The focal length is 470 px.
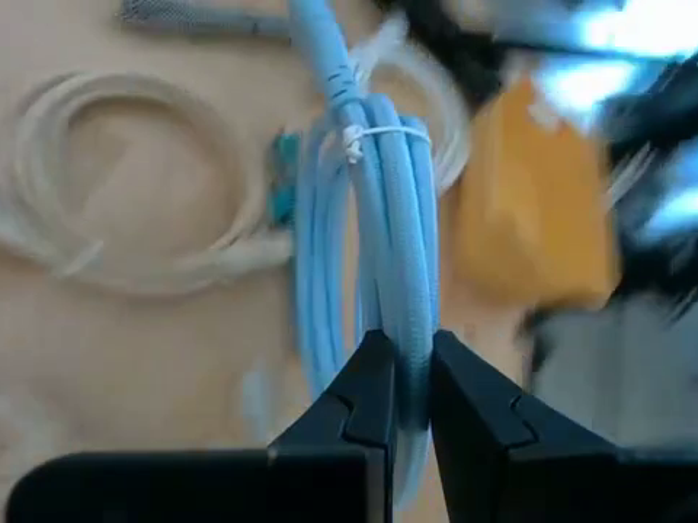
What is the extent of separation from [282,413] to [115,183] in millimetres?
161

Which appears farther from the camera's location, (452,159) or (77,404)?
(452,159)

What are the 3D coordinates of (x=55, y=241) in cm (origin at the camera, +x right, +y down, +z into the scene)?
(-14.4, -1.0, 23.5)

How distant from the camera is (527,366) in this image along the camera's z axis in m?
0.438

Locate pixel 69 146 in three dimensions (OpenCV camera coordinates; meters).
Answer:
(-0.147, -0.061, 0.250)

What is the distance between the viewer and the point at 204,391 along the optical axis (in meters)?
0.258

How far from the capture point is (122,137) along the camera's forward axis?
26.8 cm

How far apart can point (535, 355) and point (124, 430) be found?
36.5 cm

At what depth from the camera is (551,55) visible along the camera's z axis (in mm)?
470

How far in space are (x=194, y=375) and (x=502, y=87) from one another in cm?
42.0

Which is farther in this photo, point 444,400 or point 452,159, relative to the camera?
point 452,159

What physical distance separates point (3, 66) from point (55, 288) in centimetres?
11.7

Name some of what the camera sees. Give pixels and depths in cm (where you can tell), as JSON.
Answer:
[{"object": "light-blue coil", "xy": [399, 314], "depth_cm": 10.4}, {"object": "white tie", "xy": [354, 143]}]

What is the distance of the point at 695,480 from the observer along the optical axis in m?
0.034

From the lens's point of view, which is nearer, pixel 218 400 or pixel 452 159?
pixel 218 400

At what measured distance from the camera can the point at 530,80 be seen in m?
0.452

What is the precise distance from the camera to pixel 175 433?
24.4 cm

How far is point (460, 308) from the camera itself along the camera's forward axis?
0.401 m
